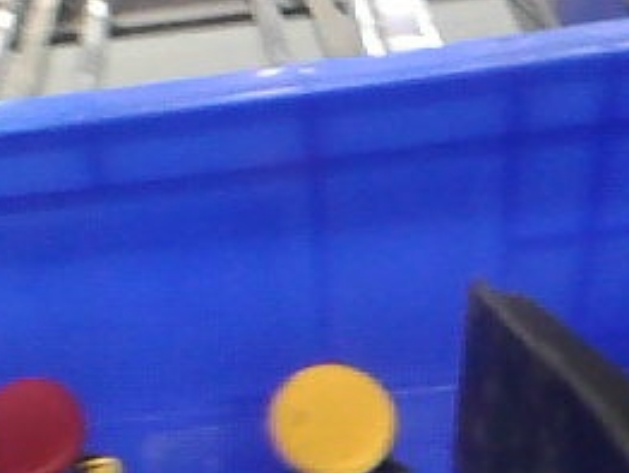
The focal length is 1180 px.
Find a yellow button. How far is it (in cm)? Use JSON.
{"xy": [330, 414], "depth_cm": 37.1}
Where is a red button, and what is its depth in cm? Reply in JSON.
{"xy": [30, 426], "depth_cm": 38.6}
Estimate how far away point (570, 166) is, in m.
0.390
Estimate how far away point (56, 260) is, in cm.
40.5
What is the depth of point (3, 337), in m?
0.429
